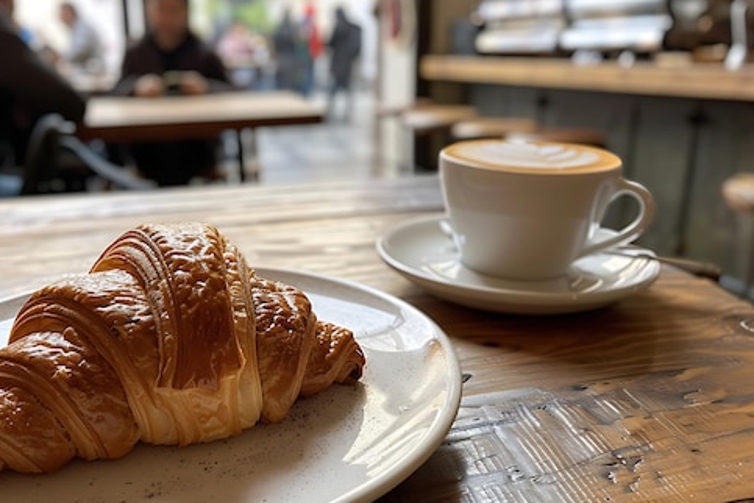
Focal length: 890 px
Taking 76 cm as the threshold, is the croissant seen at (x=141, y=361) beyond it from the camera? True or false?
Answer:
false
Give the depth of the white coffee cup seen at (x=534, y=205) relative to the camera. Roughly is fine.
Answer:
44 cm
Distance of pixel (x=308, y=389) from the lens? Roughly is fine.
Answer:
35 cm
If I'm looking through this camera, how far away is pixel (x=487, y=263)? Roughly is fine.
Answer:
48 cm
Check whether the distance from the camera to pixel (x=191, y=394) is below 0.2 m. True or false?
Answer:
false
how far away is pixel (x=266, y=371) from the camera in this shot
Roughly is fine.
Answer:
34 cm
